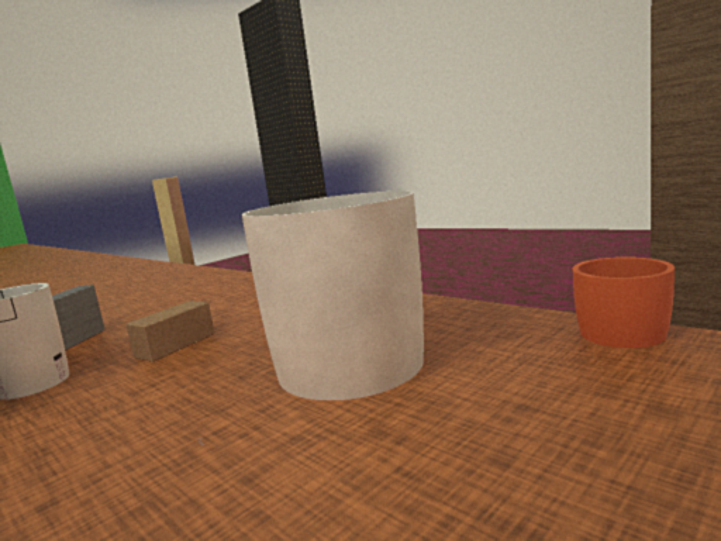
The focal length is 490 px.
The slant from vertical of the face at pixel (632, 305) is 2°.
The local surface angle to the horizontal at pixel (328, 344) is 87°.
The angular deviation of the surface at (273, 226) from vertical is 0°.
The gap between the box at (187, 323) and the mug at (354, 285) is 9.4cm.
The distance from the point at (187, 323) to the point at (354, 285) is 17.9cm.
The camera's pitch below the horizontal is 12°.
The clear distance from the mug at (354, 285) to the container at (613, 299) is 8.8cm.
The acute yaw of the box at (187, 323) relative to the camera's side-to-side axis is 57°.
